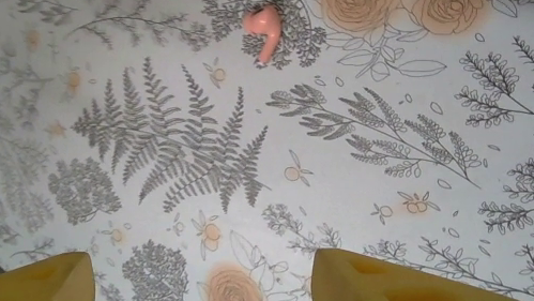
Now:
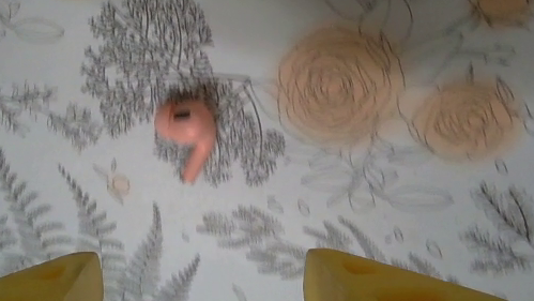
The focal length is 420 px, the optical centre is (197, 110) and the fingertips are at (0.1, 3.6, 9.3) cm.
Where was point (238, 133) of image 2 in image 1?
[295, 30]
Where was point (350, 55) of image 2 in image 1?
out of view
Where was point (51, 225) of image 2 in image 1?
[172, 109]
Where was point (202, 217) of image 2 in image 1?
[270, 94]
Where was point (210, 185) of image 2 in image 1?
[276, 69]
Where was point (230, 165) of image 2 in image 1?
[290, 53]
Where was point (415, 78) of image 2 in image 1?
out of view
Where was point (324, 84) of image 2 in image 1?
out of view
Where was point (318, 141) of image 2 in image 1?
[348, 31]
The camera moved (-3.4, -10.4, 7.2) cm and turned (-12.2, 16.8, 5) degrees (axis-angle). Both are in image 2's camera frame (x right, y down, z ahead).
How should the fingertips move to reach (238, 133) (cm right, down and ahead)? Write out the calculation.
In image 1: (295, 30)
Lens distortion: small
Corrected for the turn = (295, 30) rotated by (12.2, -16.8, -5) degrees = (160, -69)
Parallax in y = -69 - 133 = -202 px
Pixels from centre = -69 - 110 = -179 px
Depth = (focal length * move down - pixels from centre * move ahead) / parallax = (420 * (-10.4) - (-179) * 7.2) / (-202) = (-4368 - (-1288.8)) / (-202) = -3079.2 / (-202) = 15.2 cm
Right of the camera = (x - centre x) * depth / focal length = (238 - 197) * 15.2 / 420 = 1.5 cm
Down from the camera = (y - centre y) * depth / focal length = (133 - 110) * 15.2 / 420 = 0.8 cm
From the fingertips = (right, down, depth) - fingertips = (1.5, 0.8, 15.2) - (0.1, 3.6, 9.3) = (1.4, -2.8, 5.9) cm
Would the fingertips close on that exact spot? no
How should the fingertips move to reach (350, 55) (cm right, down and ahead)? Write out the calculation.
In image 1: out of view, so can't triangulate
Depth by eye ~ 13.7 cm
Right of the camera = (x - centre x) * depth / focal length = (350 - 197) * 13.7 / 420 = 5.0 cm
Down from the camera = (y - centre y) * depth / focal length = (55 - 110) * 13.7 / 420 = -1.8 cm
From the fingertips = (right, down, depth) - fingertips = (5.0, -1.8, 13.7) - (0.1, 3.6, 9.3) = (4.9, -5.4, 4.4) cm
Would the fingertips close on that exact spot? no
